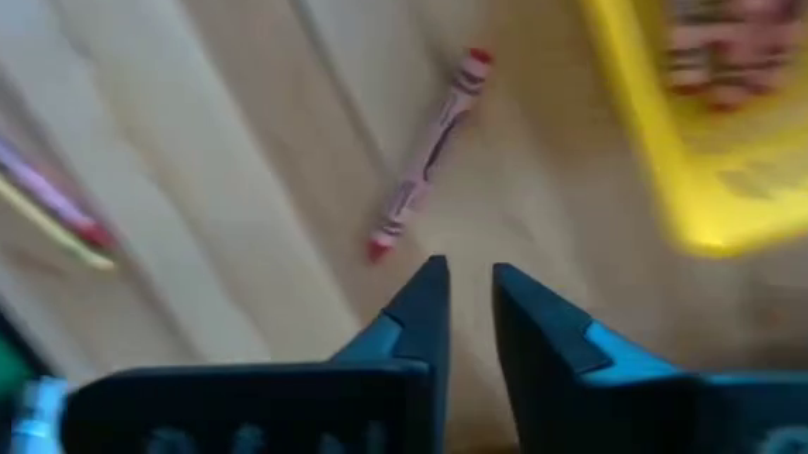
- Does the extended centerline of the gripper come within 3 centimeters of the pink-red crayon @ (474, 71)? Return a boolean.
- false
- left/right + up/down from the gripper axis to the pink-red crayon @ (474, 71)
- Right 0.2 centimeters, then up 4.2 centimeters.
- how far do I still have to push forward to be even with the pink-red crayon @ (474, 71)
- Approximately 6.5 centimeters.
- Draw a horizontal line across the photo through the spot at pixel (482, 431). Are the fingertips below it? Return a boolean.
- False.
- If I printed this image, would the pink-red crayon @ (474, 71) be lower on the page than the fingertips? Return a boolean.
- False.
